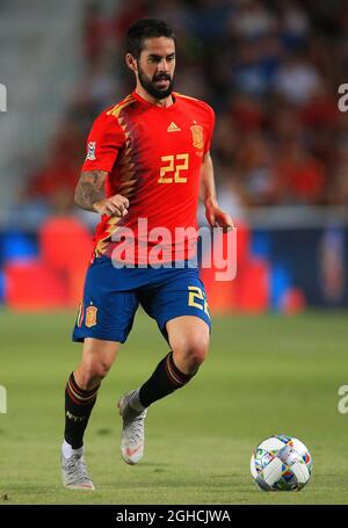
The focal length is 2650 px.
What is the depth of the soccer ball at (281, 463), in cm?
1326.6
